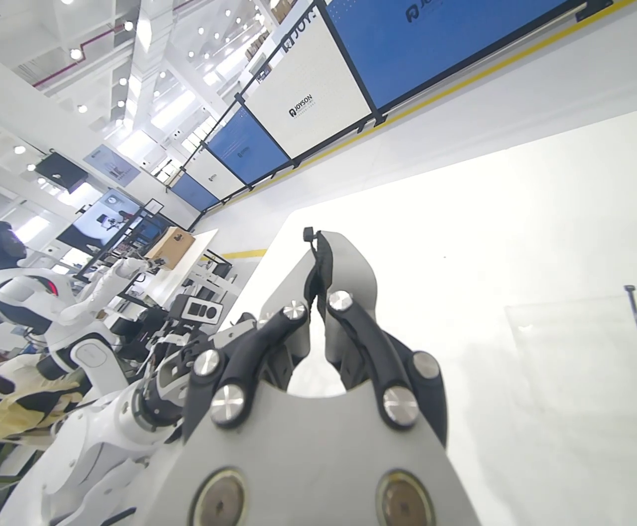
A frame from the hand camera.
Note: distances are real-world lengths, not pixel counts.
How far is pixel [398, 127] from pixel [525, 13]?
It's about 1.06 m.
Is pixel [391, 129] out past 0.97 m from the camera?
Yep
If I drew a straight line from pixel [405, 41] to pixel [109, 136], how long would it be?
Straight line: 5.44 m.
